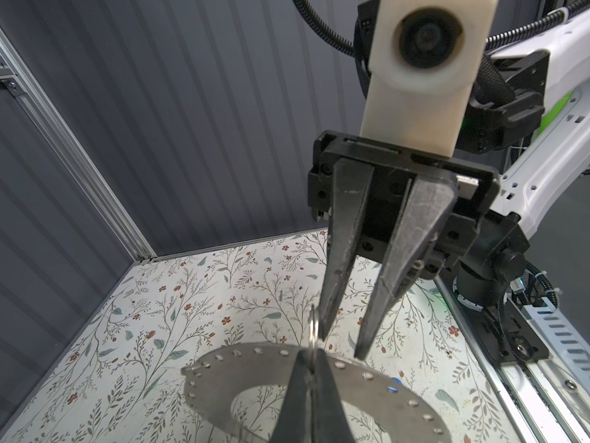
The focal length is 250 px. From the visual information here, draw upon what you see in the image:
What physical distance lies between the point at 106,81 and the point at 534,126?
0.700 metres

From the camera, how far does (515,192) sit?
28.0 centimetres

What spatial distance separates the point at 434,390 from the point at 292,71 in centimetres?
54.8

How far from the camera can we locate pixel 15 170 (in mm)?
512

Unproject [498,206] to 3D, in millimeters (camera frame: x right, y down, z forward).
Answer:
(248, -17, 286)

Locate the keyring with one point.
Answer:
(395, 385)

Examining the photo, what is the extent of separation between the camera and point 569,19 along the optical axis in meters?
0.214

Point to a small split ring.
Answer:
[313,326]

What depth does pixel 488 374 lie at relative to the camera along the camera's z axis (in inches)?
11.67

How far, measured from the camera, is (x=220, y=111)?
0.549 meters

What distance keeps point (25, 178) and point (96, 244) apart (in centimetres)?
18.3

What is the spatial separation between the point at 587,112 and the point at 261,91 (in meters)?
0.496

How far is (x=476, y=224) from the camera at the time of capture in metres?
0.132

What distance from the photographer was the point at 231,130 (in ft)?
1.868

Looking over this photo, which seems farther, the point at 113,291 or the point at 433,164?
the point at 113,291

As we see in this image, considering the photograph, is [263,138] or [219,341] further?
[263,138]

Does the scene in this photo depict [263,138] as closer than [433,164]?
No

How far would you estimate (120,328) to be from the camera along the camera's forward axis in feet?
1.713

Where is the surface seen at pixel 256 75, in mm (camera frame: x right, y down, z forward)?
(-77, -276, 508)
